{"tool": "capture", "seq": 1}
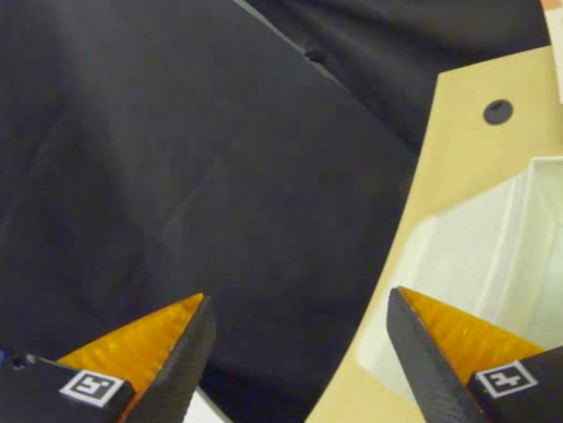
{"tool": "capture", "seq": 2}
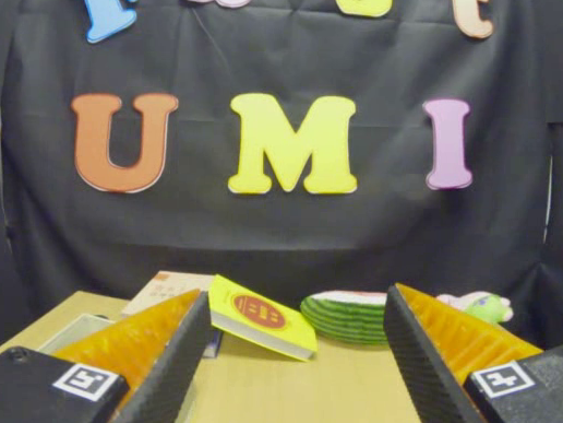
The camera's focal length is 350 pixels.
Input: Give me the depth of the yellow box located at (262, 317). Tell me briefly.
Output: 28.4 in from the camera.
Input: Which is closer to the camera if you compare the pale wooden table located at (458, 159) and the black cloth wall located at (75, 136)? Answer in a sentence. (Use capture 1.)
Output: The pale wooden table is in front.
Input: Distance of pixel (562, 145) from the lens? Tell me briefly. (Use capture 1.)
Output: Maybe 14.1 in.
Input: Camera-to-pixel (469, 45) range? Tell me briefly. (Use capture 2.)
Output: About 34.9 in from the camera.
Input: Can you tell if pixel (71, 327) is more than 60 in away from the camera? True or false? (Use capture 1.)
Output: false
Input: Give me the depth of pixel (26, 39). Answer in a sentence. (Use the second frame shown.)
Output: That's 30.8 in.
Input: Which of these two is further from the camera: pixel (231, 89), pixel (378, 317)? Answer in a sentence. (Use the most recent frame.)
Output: I think pixel (231, 89).
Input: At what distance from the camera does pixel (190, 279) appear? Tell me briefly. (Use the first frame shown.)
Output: Estimated at 32.0 in.
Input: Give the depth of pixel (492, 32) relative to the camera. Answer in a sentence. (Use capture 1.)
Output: I'd say 20.0 in.
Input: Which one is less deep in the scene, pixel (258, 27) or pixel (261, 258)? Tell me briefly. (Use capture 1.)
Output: Looks like pixel (258, 27).
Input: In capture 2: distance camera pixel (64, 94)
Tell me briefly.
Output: Around 34.2 in.
